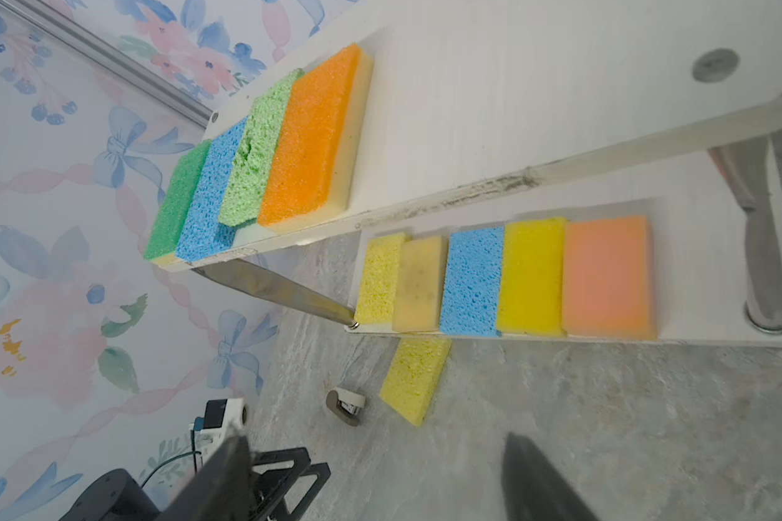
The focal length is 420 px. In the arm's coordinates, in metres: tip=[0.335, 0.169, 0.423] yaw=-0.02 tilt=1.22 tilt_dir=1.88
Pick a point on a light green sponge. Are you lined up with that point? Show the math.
Light green sponge: at (259, 140)
Spot straight below the gripper: (703, 517)
Error right in the picture ~ -0.156 m
Error up in the picture ~ 0.235 m
Picture right, in the arm's axes = (cos(yaw), sin(yaw)) = (cos(-0.02), sin(-0.02)) = (1.000, -0.020)
Picture up, in the arm's axes = (-sin(yaw), cos(yaw)) = (0.020, 1.000)
Move = error right * picture right + error up * picture up = -0.156 * (1.000, -0.020) + 0.235 * (0.020, 1.000) = (-0.151, 0.238) m
Goal = tip + move = (0.335, 0.169) + (-0.151, 0.238) = (0.184, 0.407) m
Length of the move = sqrt((-0.151)**2 + 0.238**2) = 0.282 m
Lined up (within 0.02 m)? 0.282 >= 0.02, so no
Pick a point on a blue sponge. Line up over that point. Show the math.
Blue sponge: at (476, 247)
Spot straight below the gripper: (703, 517)
Error right in the picture ~ -0.120 m
Error up in the picture ~ 0.257 m
Picture right, in the arm's axes = (cos(yaw), sin(yaw)) = (cos(-0.02), sin(-0.02)) = (1.000, -0.020)
Picture up, in the arm's axes = (-sin(yaw), cos(yaw)) = (0.020, 1.000)
Move = error right * picture right + error up * picture up = -0.120 * (1.000, -0.020) + 0.257 * (0.020, 1.000) = (-0.115, 0.259) m
Goal = tip + move = (0.335, 0.169) + (-0.115, 0.259) = (0.220, 0.428) m
Length of the move = sqrt((-0.115)**2 + 0.259**2) = 0.283 m
Lined up before the move (within 0.02 m)? 0.283 >= 0.02, so no
